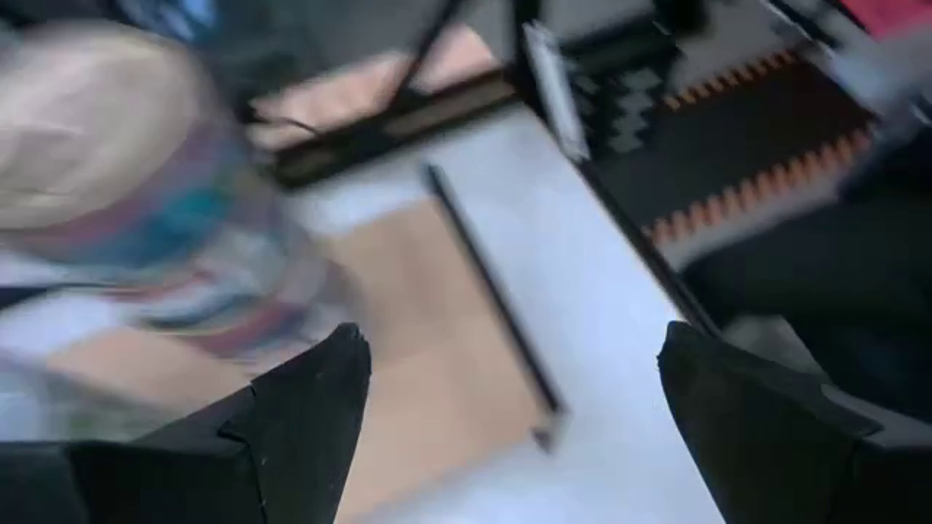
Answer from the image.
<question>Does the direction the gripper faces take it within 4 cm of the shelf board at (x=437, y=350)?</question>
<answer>nope</answer>
